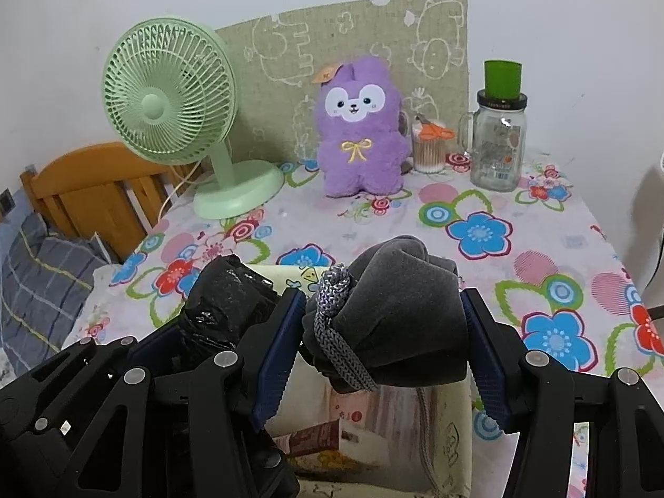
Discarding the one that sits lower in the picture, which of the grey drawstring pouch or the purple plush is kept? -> The purple plush
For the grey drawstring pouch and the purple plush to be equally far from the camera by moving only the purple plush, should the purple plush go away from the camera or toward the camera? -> Toward the camera
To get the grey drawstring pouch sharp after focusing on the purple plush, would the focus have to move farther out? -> No
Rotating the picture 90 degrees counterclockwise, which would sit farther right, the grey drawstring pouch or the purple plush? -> The grey drawstring pouch
